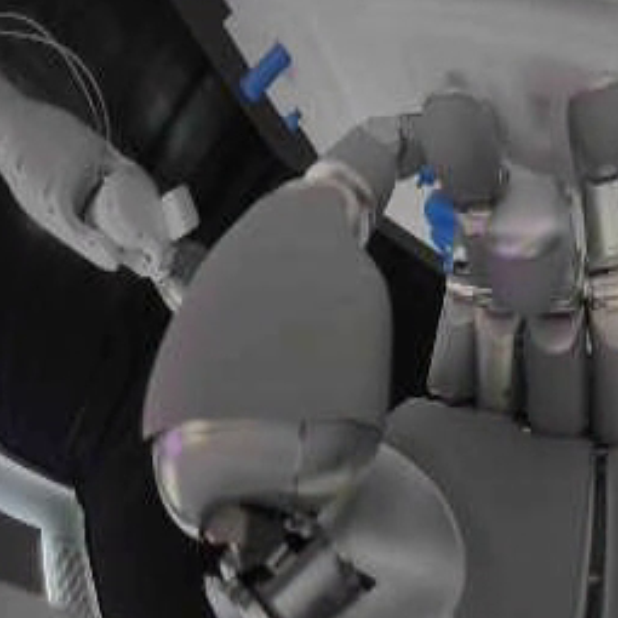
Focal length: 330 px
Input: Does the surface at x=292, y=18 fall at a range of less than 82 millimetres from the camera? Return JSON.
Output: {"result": false}
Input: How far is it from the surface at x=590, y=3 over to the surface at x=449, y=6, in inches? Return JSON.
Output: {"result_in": 2.0}
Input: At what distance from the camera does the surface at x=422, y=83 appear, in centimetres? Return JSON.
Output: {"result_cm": 11.9}
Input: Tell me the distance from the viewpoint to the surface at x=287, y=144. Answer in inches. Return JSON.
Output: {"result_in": 21.4}
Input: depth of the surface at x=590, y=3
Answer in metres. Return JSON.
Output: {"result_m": 0.044}
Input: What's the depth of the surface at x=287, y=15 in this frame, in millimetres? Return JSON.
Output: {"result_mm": 166}
